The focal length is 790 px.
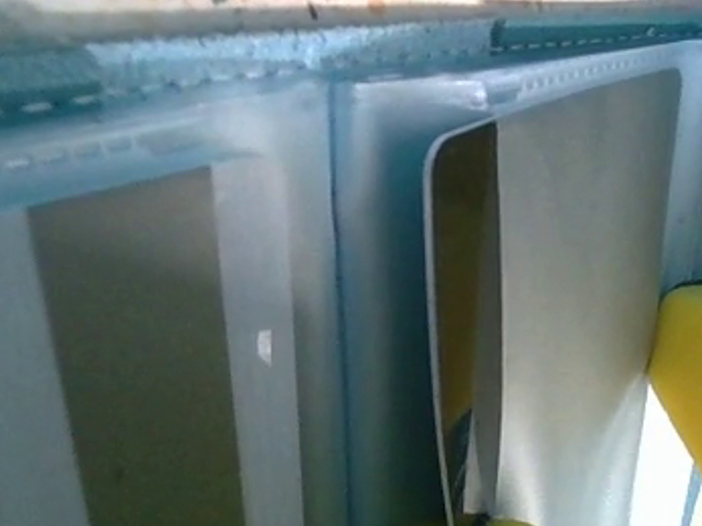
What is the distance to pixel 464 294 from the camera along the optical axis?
78mm

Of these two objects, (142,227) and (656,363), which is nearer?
(142,227)

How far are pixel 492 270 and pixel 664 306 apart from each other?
0.043 meters

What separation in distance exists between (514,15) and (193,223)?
4.5 centimetres

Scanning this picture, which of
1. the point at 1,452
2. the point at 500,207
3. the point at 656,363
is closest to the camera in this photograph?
the point at 1,452

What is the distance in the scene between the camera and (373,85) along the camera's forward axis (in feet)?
0.226

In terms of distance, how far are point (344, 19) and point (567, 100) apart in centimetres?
2.7

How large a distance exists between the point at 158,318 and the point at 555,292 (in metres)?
0.047

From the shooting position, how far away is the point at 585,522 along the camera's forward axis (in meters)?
0.113

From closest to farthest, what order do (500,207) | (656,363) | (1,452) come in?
1. (1,452)
2. (500,207)
3. (656,363)

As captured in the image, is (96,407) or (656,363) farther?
(656,363)

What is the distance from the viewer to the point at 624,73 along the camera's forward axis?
89 millimetres

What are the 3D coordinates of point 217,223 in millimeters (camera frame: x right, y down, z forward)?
(-10, -3, 64)

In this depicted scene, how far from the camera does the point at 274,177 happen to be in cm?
6.6

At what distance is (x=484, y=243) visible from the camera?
7.9cm

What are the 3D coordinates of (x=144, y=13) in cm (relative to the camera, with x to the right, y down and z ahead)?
(-1.5, -1.8, 6.1)

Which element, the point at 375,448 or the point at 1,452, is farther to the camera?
the point at 375,448

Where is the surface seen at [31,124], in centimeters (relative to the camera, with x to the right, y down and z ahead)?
(-2.1, -0.9, 5.6)

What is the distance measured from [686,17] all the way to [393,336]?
0.223 ft

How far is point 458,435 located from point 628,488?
0.054m

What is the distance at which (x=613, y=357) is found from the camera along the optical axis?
105mm

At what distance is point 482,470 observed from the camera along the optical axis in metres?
0.088

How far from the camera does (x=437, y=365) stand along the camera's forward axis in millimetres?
77
